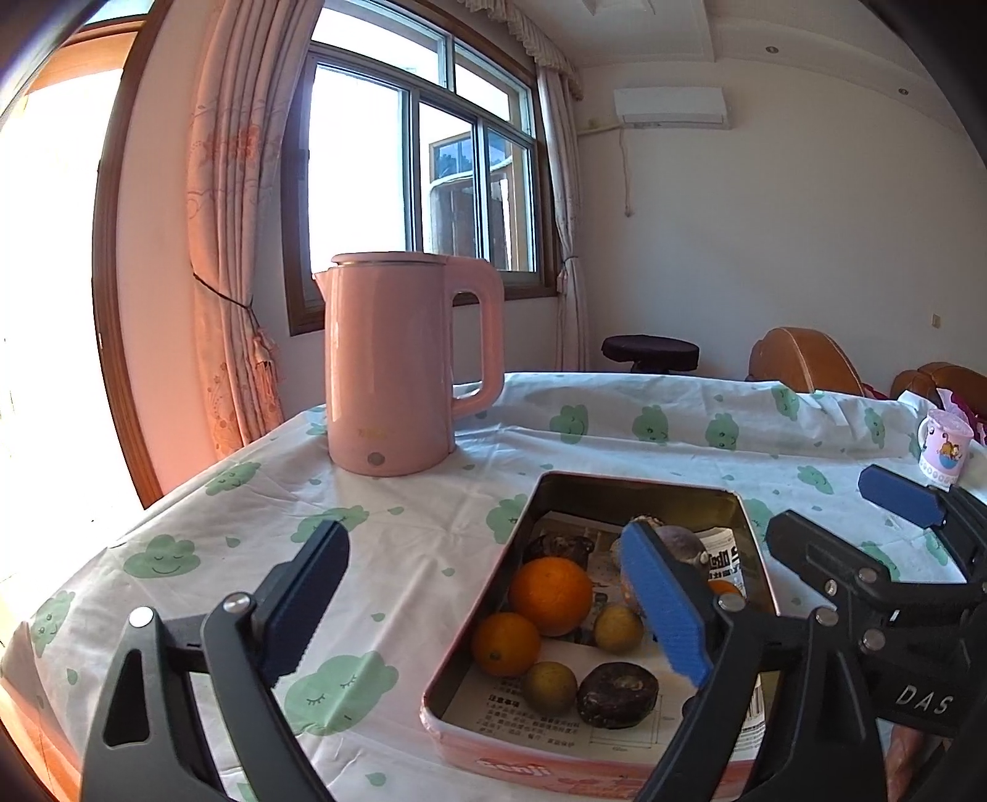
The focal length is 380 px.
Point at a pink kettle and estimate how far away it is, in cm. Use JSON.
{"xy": [392, 408], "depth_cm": 34.9}
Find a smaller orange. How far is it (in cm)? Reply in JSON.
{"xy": [505, 647], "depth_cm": 14.3}
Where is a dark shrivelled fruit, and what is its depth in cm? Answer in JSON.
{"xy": [618, 694], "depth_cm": 12.0}
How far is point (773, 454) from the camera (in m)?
0.348
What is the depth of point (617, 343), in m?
2.031
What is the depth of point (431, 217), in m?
1.462
